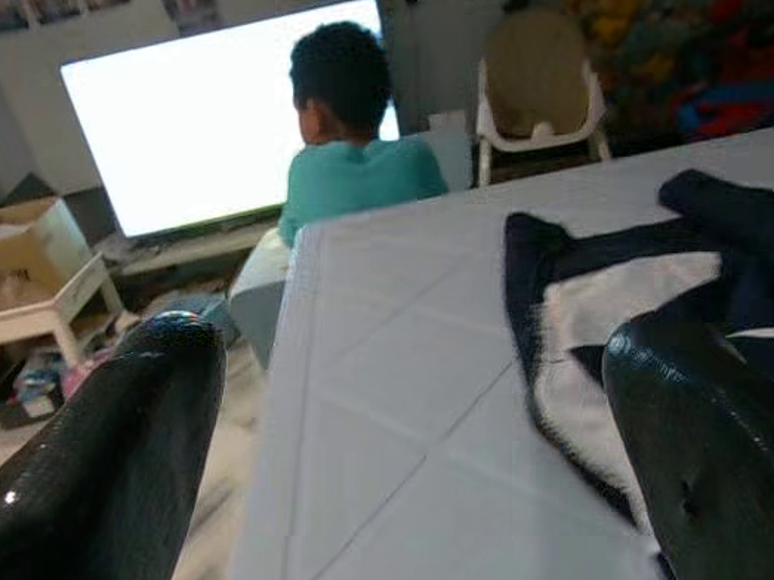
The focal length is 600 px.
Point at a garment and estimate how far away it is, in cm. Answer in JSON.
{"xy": [338, 178], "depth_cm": 101.9}
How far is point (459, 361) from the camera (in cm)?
35.7
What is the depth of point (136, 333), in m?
0.084
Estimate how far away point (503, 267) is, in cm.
45.3
